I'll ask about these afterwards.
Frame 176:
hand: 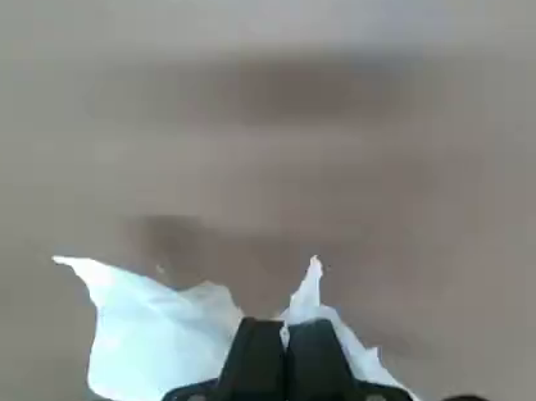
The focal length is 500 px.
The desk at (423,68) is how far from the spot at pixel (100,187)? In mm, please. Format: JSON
{"result_mm": 164}
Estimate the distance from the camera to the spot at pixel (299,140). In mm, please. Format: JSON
{"result_mm": 235}
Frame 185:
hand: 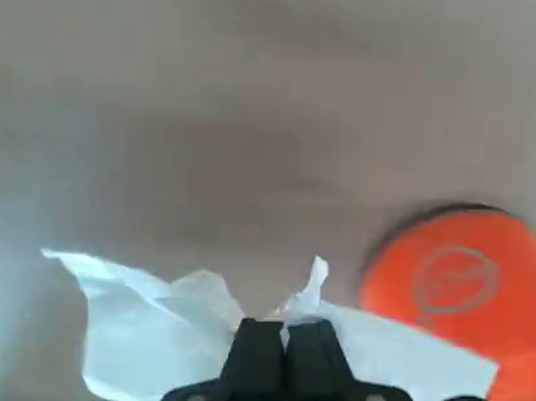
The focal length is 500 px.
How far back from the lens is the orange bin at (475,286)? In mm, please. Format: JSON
{"result_mm": 350}
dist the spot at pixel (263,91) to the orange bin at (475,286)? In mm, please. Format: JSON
{"result_mm": 214}
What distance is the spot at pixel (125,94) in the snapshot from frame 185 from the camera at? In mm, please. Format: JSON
{"result_mm": 382}
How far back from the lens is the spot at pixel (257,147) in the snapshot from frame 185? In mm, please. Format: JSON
{"result_mm": 404}
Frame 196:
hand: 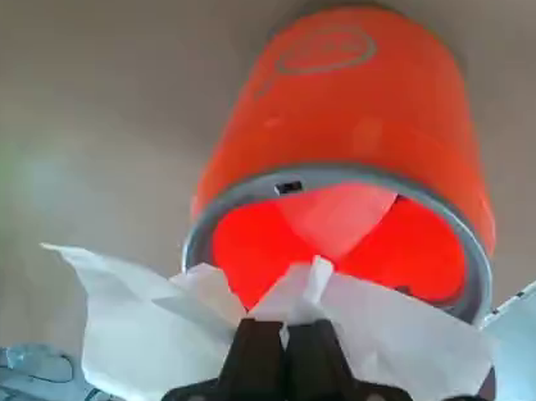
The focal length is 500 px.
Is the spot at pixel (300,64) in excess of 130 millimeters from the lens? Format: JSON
{"result": true}
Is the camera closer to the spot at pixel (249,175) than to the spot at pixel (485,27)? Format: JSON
{"result": true}
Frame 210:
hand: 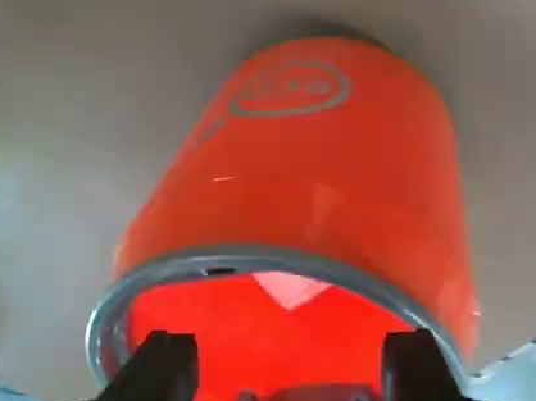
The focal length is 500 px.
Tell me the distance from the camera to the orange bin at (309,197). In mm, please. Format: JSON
{"result_mm": 186}
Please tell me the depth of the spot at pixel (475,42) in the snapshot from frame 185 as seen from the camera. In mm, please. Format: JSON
{"result_mm": 354}
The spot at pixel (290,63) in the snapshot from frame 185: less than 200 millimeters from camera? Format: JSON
{"result": false}
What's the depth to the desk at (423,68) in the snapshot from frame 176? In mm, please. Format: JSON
{"result_mm": 219}
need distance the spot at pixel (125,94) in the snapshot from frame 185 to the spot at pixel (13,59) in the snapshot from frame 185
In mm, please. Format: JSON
{"result_mm": 78}
